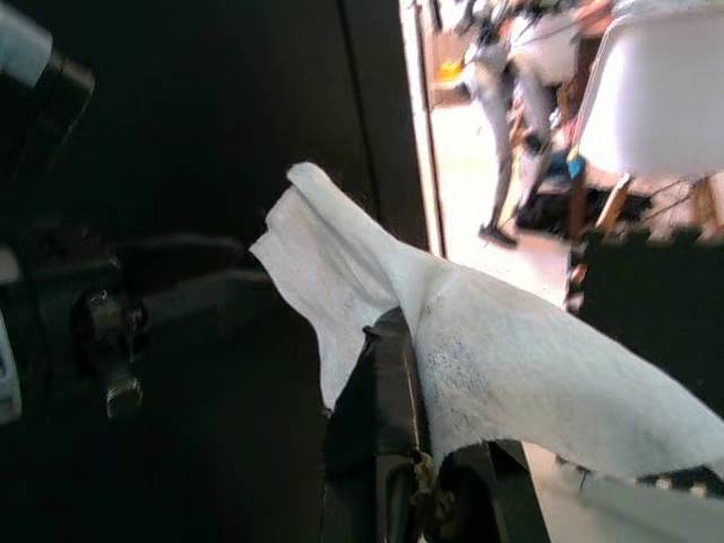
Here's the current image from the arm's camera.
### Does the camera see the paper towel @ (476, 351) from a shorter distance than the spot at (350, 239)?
yes

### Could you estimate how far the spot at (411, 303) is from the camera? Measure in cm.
8.5 cm

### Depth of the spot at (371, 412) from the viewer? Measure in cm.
6.4 cm

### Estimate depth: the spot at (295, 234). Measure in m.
0.151 m

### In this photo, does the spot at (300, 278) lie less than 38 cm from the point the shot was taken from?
yes

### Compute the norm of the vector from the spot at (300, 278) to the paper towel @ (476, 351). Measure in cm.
9.0 cm

